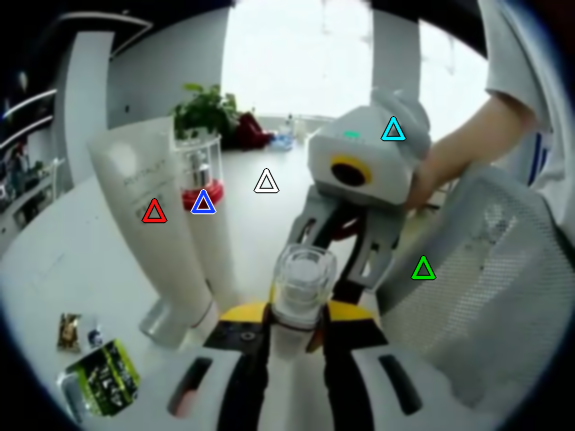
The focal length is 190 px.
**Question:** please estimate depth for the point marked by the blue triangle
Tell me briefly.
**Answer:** Approximately 13.1 centimetres.

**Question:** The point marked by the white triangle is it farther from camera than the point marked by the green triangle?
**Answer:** yep

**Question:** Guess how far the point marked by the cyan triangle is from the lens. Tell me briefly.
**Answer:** I'd estimate 9.6 centimetres.

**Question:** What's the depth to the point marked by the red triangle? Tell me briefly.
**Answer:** The point marked by the red triangle sits about 8.8 centimetres away.

